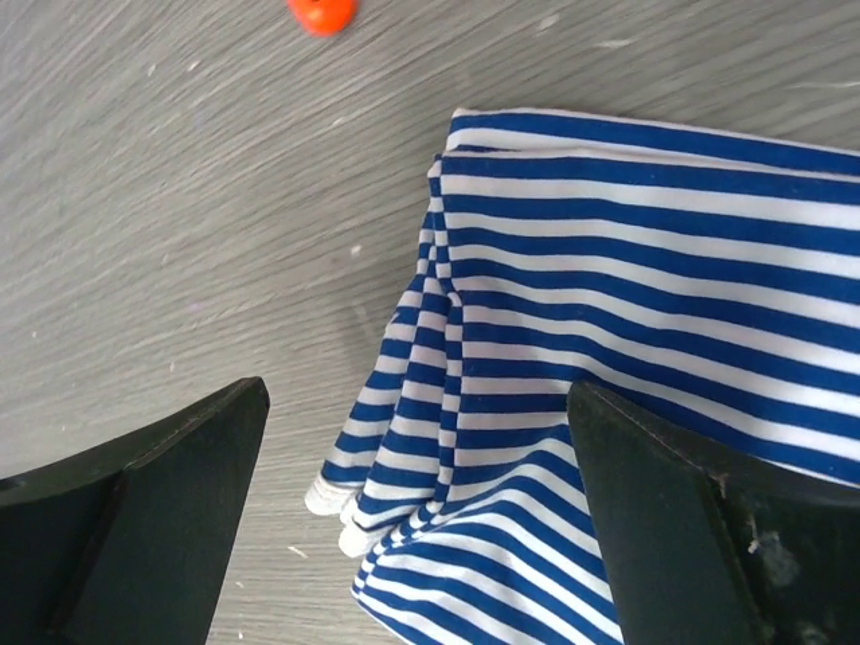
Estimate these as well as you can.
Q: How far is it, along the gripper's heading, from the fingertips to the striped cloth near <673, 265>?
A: roughly 0.008 meters
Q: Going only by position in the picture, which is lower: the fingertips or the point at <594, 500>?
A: the point at <594, 500>
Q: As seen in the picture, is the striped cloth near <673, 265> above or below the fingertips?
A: above
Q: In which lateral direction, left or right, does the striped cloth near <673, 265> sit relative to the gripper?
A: right
